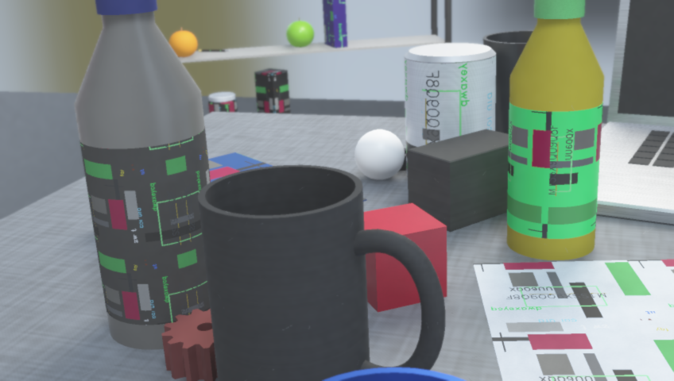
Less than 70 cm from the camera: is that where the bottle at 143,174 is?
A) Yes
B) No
A)
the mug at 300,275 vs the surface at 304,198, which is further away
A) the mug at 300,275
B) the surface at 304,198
B)
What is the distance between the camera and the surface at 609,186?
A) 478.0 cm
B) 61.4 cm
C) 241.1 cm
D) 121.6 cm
B)
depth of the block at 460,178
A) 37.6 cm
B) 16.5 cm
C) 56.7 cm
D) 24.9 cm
C)
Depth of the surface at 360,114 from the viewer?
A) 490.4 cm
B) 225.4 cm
A)
